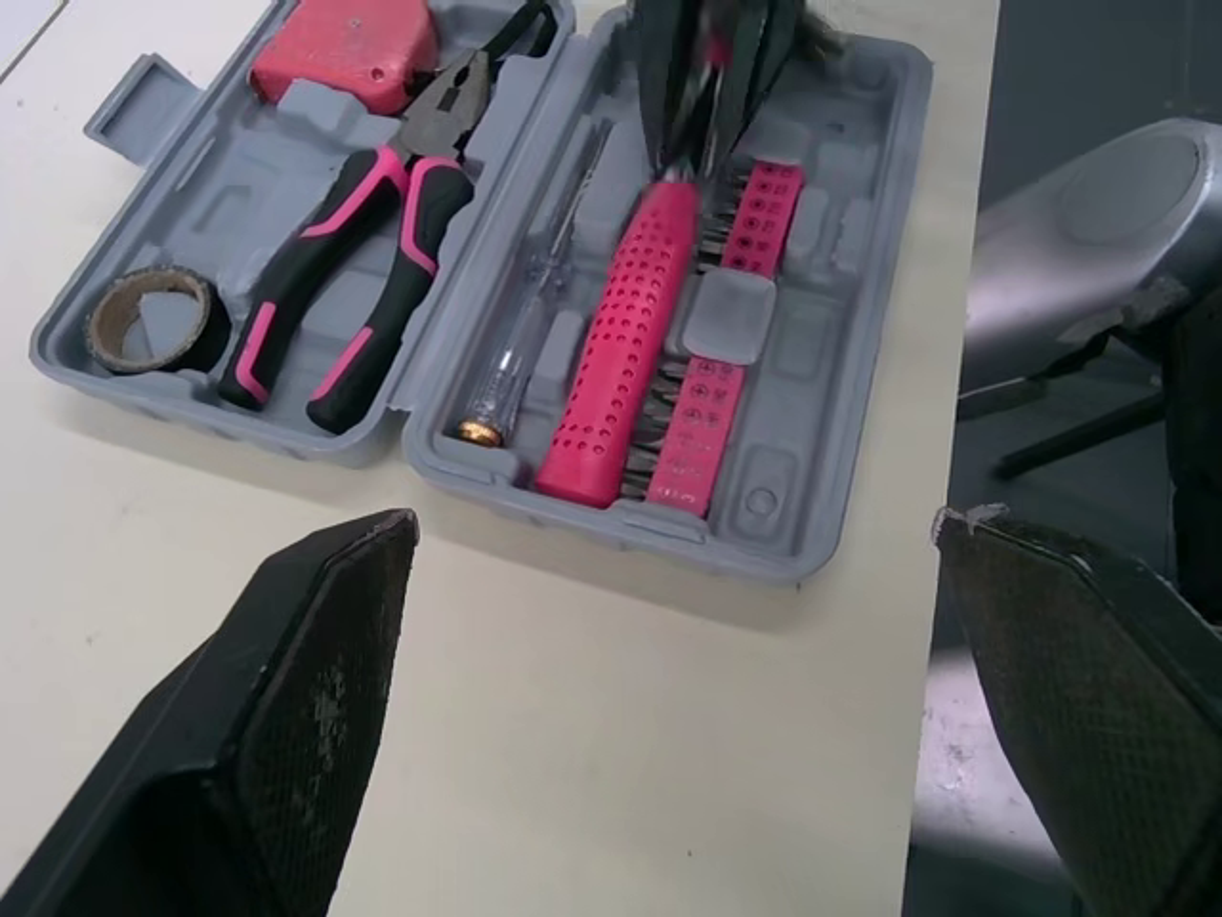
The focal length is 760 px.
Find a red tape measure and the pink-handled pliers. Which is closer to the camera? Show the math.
Red tape measure: pixel (350, 48), depth ~ 27.1 cm
Pink-handled pliers: pixel (405, 272), depth ~ 23.1 cm
Compare the depths: 23.1 < 27.1
Answer: pink-handled pliers
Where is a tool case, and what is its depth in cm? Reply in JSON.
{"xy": [193, 172], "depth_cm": 25.9}
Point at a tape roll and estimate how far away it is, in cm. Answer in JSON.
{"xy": [157, 321], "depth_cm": 23.8}
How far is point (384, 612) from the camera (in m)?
0.086
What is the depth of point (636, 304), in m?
0.219
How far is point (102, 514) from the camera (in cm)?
21.8
